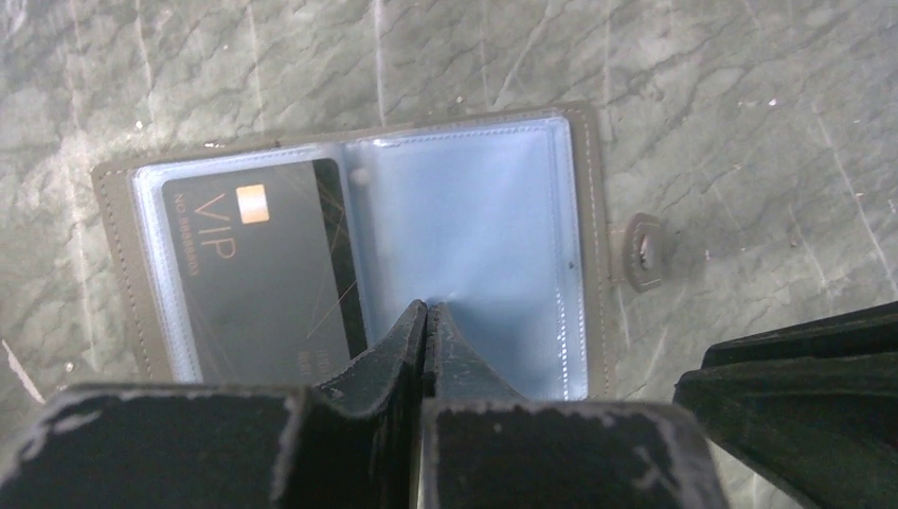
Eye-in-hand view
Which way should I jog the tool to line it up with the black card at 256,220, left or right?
left

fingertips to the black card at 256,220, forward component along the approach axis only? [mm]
16

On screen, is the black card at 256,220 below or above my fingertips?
above

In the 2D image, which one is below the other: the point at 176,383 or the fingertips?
the point at 176,383

